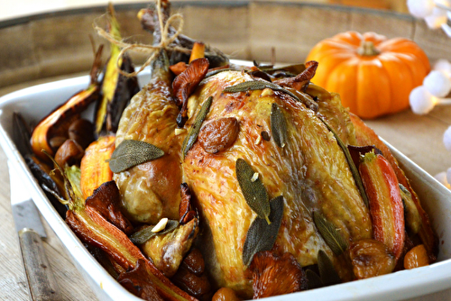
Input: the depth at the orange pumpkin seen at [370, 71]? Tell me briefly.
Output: The depth is 81.2 centimeters.
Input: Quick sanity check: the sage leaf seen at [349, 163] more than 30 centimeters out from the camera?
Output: Yes.
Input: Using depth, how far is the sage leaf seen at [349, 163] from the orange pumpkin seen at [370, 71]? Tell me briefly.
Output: I'd say 34.1 centimeters.
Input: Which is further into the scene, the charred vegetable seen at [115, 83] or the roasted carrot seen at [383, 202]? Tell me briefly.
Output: It would be the charred vegetable.
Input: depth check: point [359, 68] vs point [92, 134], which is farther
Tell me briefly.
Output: Point [359, 68], it's more distant.
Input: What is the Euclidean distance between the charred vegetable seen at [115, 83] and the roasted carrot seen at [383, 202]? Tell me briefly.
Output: Estimated: 31.5 centimeters.
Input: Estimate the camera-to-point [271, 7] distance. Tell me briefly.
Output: Roughly 94.8 centimeters from the viewpoint.
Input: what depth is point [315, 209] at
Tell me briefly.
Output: 48.5 centimeters or so.
